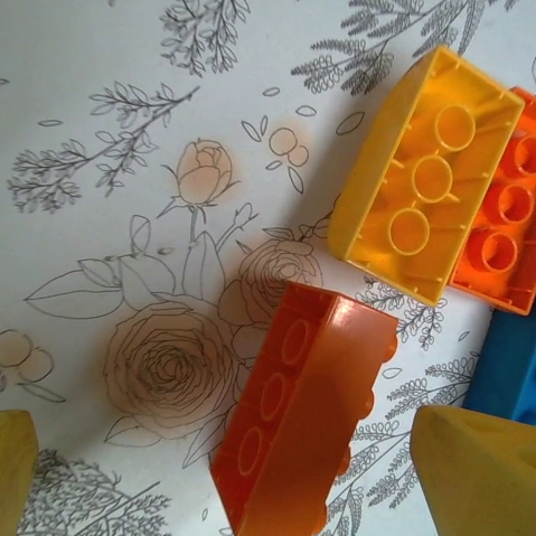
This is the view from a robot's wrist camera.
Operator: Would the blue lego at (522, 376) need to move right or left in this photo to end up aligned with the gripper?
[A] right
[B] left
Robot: B
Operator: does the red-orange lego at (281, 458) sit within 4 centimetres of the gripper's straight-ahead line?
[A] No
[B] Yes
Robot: B
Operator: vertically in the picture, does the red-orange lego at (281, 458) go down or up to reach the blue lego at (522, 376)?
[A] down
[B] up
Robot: B
